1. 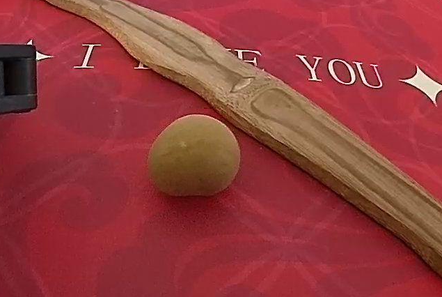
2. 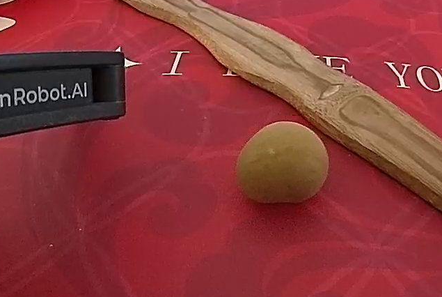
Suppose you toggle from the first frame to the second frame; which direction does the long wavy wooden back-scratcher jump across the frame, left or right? right
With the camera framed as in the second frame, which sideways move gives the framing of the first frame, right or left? right
